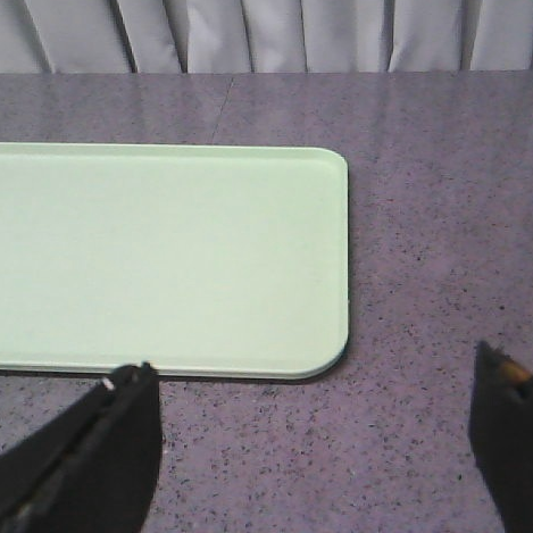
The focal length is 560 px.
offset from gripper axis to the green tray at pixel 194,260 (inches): left by 3.3, down by 3.4
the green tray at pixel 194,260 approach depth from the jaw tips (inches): 11.4
